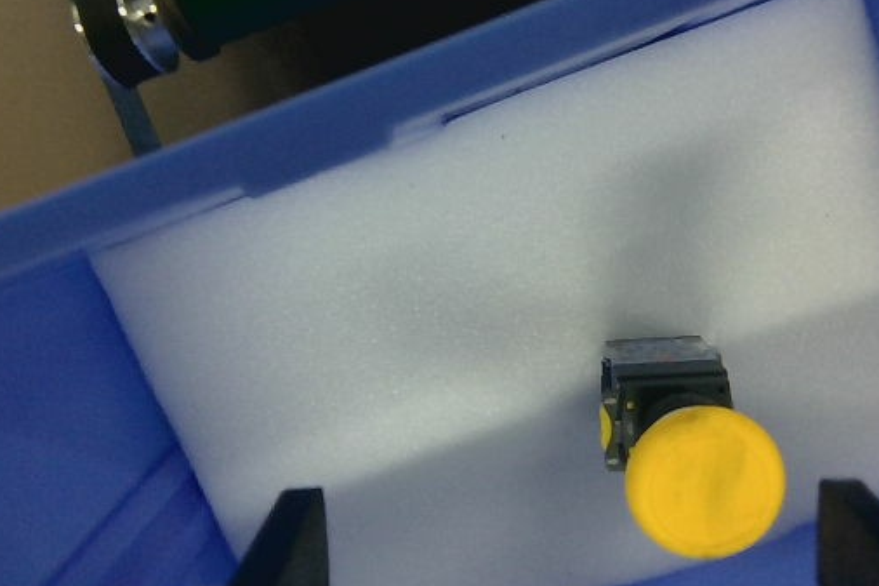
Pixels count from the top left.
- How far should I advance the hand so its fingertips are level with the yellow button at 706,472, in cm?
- 3.2 centimeters
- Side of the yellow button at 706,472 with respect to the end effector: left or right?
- right
